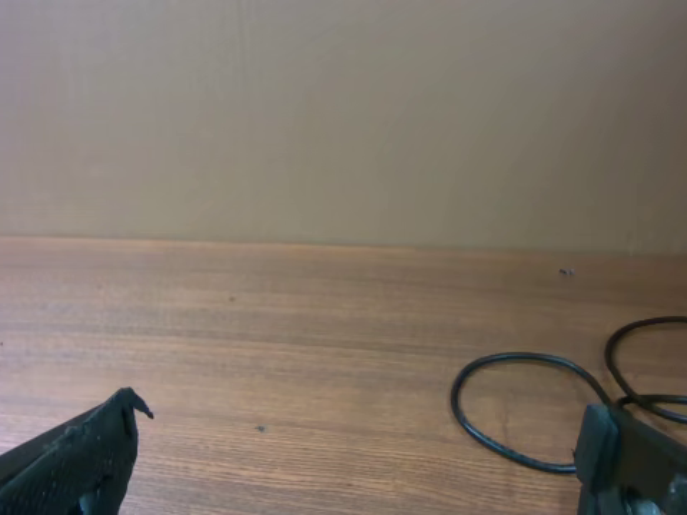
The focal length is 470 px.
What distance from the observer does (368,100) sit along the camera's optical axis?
0.569 m

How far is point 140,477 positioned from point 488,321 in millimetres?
328

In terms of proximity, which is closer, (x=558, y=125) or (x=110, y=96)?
(x=558, y=125)

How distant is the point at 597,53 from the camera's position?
0.509 m

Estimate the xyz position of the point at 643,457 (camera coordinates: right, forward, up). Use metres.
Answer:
(0.049, 0.073, -0.033)

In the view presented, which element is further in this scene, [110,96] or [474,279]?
[110,96]

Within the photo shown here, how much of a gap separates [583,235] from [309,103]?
393 millimetres

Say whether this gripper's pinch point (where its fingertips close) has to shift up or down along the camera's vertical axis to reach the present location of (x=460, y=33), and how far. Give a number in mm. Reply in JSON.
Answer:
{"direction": "up", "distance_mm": 291}

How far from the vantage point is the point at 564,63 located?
1.702 feet

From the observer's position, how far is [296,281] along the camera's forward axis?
0.558 meters

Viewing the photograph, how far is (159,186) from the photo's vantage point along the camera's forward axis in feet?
2.163

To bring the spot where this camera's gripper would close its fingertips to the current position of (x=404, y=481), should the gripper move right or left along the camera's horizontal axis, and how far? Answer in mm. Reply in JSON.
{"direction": "right", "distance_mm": 36}

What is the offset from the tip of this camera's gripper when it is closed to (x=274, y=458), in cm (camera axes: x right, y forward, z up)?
(-5.2, 22.7, -10.4)

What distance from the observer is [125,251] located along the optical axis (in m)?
0.657

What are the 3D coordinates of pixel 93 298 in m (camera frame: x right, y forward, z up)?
(-0.283, 0.538, -0.046)

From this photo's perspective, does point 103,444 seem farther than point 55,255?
No

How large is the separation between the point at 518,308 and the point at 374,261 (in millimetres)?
193

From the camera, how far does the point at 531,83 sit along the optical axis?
532 millimetres

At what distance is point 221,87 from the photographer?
23.26 inches

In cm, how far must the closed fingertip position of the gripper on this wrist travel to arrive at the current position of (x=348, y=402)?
28.4

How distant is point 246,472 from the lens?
1.024 feet

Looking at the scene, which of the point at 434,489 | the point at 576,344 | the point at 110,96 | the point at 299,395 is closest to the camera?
the point at 434,489

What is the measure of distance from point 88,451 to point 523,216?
596mm

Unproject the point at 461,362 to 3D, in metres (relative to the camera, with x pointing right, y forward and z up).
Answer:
(0.105, 0.405, -0.093)

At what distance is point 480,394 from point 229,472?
197mm

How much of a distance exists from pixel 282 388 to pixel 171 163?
1.295 ft

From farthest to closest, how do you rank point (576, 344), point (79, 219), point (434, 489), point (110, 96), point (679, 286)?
point (79, 219) → point (110, 96) → point (679, 286) → point (576, 344) → point (434, 489)
